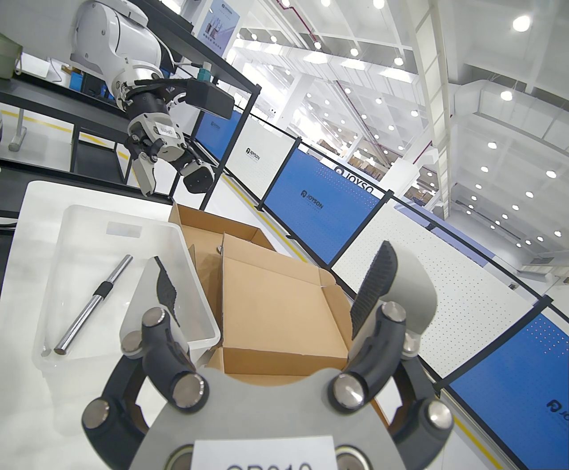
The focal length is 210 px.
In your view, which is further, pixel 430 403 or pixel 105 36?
pixel 105 36

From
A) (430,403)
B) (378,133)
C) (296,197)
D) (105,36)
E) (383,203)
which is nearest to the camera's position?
(430,403)

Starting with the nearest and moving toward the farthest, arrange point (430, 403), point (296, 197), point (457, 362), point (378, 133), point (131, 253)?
point (430, 403), point (131, 253), point (457, 362), point (296, 197), point (378, 133)

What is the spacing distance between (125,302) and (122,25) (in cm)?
41.5

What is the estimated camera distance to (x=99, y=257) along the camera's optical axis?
39.8 centimetres

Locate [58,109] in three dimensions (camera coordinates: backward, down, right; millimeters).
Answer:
(-641, -399, -705)

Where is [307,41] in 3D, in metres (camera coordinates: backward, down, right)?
(-4.744, -4.443, 0.725)

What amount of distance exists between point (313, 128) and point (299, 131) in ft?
1.349

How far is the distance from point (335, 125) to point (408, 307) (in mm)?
6886

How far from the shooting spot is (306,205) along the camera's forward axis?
111.41 inches

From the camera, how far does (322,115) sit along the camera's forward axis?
5.966 meters

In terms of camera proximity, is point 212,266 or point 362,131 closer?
point 212,266

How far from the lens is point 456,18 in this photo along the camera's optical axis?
7.091 feet

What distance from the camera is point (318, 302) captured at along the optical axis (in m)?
0.497

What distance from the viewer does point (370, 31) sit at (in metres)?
3.219

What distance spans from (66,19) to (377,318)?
491 mm

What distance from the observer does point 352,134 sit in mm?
6019

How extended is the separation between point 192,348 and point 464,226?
7.351m

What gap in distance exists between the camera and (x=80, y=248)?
39.0 centimetres

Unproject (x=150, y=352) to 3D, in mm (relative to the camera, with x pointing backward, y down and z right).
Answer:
(-67, 38, -40)

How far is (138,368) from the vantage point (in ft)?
0.238

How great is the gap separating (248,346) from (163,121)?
362 mm

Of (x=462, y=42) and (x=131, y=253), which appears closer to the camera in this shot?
(x=131, y=253)
